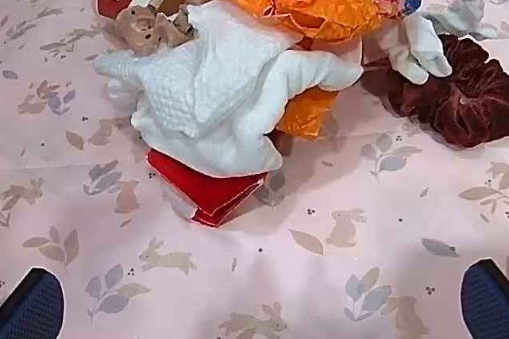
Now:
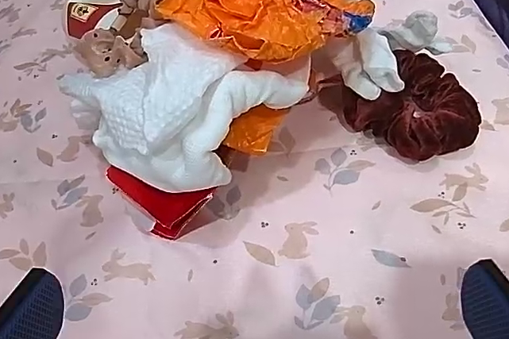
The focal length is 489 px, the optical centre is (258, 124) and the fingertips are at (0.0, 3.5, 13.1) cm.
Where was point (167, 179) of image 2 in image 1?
[215, 164]
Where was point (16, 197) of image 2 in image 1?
[45, 182]
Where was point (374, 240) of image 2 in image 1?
[423, 228]
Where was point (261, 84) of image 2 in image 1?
[318, 65]
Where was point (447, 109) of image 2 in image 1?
[494, 96]
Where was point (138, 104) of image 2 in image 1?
[187, 84]
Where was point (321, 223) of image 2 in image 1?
[368, 210]
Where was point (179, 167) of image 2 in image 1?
[228, 150]
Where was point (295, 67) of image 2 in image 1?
[348, 47]
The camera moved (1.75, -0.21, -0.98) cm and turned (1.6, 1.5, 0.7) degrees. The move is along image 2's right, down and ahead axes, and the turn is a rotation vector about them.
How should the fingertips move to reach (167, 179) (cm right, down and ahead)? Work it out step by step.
In image 1: (215, 164)
Lens distortion: small
With the camera's turn undone = (215, 164) rotated by (-1.6, -1.5, -0.7) degrees = (203, 179)
Disparity in x = 203 - 167 = 36 px
Pixels from centre = 203 - 258 = -55 px
Depth = (focal length * move right - pixels from centre * move ahead) / disparity = (489 * 1.75 - (-55) * (-0.98)) / 36 = (855.75 - 53.9) / 36 = 801.85 / 36 = 22.3 cm
Right of the camera = (x - centre x) * depth / focal length = (167 - 258) * 22.3 / 489 = -4.1 cm
Down from the camera = (y - centre y) * depth / focal length = (179 - 124) * 22.3 / 489 = 2.5 cm
Offset = (right, down, depth) - fingertips = (-4.1, 2.5, 22.3) - (0.0, 3.5, 13.1) = (-4.1, -1.0, 9.2) cm
Between the fingers? no
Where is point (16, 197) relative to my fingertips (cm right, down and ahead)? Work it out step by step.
In image 1: (45, 182)
Lens distortion: too large to triangulate
Depth by eye ~ 28.0 cm
Right of the camera ~ -15.3 cm
Down from the camera ~ 4.6 cm
Offset = (right, down, depth) - fingertips = (-15.3, 4.6, 28.0) - (0.0, 3.5, 13.1) = (-15.3, 1.1, 14.9) cm
Between the fingers? no
